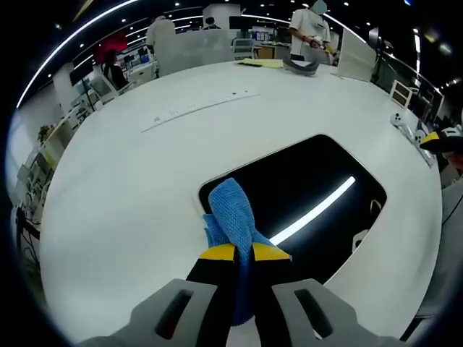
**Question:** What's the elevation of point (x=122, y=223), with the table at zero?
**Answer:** It's 0.000 m up.

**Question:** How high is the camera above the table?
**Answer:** The camera is at 0.144 m.

